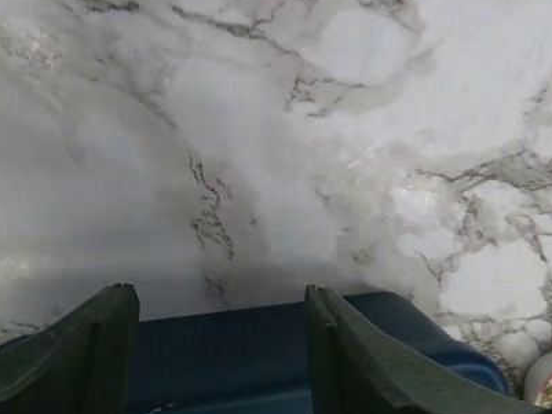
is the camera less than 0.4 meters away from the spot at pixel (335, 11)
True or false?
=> True.
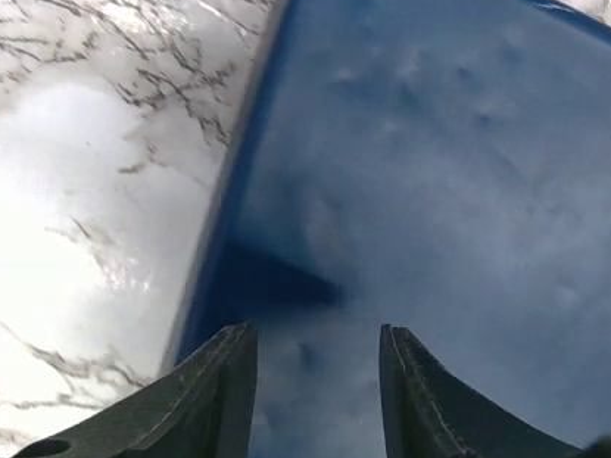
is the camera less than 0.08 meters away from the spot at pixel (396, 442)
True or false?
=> False.
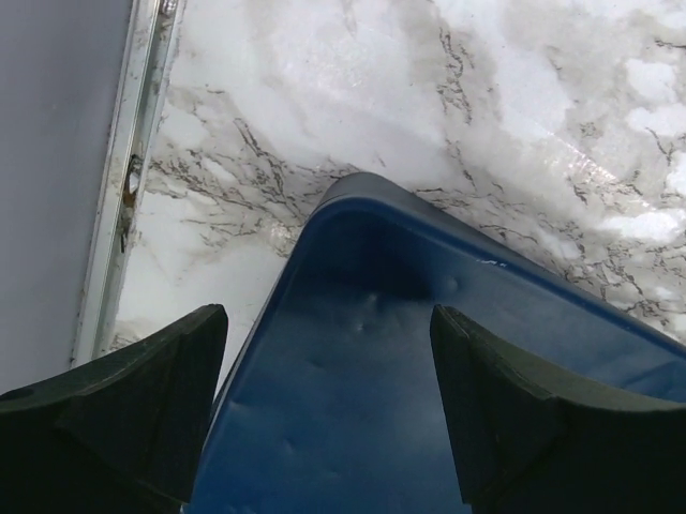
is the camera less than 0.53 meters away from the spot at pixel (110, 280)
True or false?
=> True.
